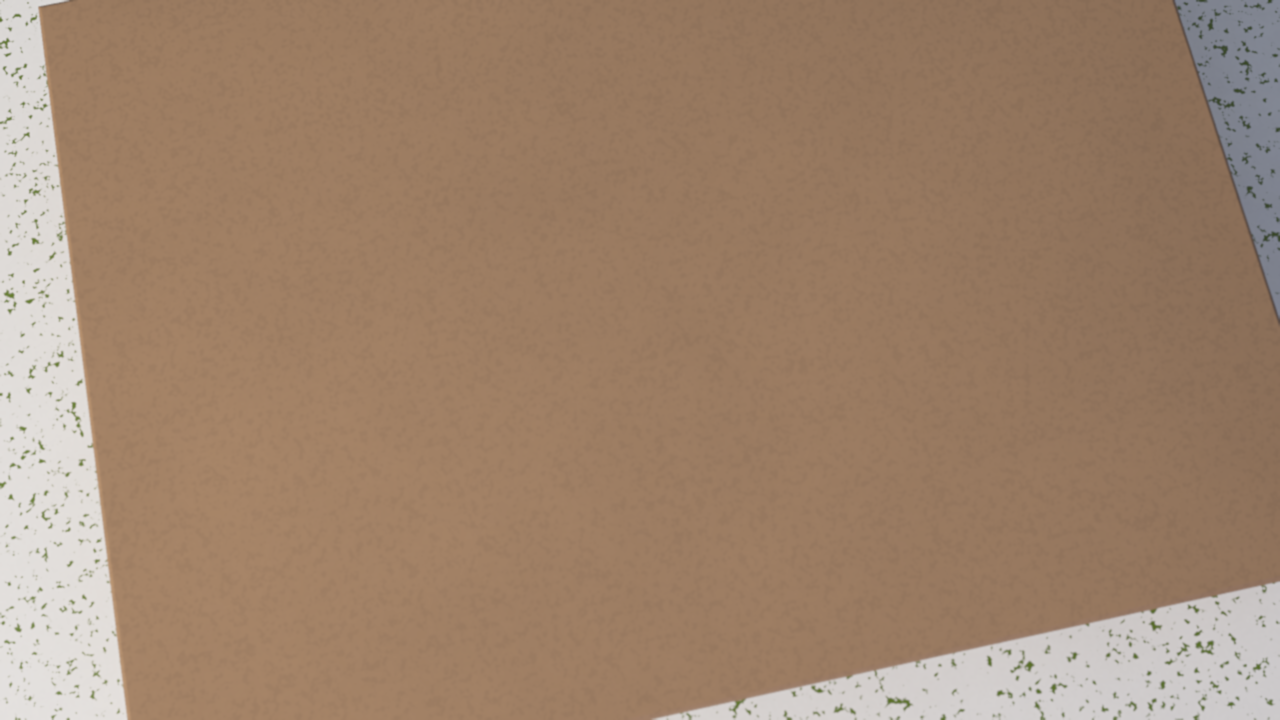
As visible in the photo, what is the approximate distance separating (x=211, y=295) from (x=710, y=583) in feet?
0.282

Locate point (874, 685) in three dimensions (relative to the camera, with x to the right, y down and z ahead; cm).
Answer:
(3.8, 5.2, 22.5)

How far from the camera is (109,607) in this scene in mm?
229

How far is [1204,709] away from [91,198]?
19.1 centimetres

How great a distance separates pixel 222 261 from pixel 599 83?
6.4 cm

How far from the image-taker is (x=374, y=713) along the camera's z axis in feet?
0.646

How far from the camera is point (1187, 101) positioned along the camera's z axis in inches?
8.52

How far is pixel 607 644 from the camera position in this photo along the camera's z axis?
0.199 m

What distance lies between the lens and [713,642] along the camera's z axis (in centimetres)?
19.9

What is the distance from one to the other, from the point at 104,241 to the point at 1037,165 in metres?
0.142

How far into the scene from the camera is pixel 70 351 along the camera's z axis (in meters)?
0.239

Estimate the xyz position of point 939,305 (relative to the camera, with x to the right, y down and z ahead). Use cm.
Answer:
(4.5, -0.8, 21.0)

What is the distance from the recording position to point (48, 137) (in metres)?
0.248

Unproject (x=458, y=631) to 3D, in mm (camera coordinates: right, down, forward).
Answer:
(-26, 38, 199)

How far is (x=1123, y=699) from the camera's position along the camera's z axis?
0.736 ft

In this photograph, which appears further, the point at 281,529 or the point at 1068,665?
the point at 1068,665

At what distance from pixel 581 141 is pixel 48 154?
10.0cm

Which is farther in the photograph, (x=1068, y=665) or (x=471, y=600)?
(x=1068, y=665)

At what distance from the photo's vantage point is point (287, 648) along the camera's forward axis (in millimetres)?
199

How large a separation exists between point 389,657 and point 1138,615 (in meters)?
0.119
